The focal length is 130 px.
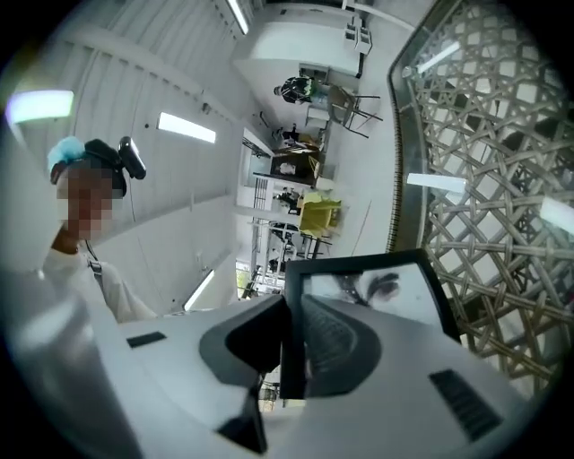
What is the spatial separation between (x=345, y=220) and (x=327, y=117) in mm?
3643

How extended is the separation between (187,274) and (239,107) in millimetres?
4319

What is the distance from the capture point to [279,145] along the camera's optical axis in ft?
21.05

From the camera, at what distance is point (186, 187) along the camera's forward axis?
2124 mm

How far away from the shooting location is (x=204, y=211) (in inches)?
108.24

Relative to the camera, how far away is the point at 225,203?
3.73m

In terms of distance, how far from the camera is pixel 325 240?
9.716 ft

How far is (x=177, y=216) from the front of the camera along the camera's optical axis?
1.93 meters

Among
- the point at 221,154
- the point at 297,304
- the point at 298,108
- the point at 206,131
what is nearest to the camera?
the point at 297,304

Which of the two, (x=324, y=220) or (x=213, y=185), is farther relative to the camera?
(x=213, y=185)

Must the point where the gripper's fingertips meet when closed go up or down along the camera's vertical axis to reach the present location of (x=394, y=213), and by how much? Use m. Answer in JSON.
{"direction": "up", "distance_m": 0.077}

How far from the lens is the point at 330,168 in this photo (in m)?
3.27

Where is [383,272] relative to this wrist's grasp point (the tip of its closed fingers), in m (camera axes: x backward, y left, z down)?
(-0.007, -0.095, -0.011)

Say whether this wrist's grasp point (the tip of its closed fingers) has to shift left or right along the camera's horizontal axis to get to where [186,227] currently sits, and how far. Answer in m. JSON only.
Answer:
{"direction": "left", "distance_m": 2.045}

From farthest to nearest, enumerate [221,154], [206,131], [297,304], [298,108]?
[298,108], [221,154], [206,131], [297,304]

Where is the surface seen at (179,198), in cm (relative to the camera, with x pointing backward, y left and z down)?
(-200.0, 203.6, -54.3)

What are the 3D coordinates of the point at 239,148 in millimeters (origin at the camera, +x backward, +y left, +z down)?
(-3299, 1488, -2237)

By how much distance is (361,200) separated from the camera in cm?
163.6

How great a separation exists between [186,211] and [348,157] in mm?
3223

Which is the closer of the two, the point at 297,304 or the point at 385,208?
the point at 297,304

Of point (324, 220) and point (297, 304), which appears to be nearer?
point (297, 304)

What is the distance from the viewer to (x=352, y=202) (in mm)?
1954

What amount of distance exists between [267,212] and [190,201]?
2094mm

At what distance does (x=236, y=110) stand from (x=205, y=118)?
1162 millimetres

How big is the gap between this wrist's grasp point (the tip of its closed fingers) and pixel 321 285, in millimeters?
35

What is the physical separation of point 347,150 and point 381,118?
1.23 meters

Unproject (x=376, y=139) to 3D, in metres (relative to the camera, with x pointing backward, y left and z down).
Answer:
(-1.346, -1.045, -1.115)
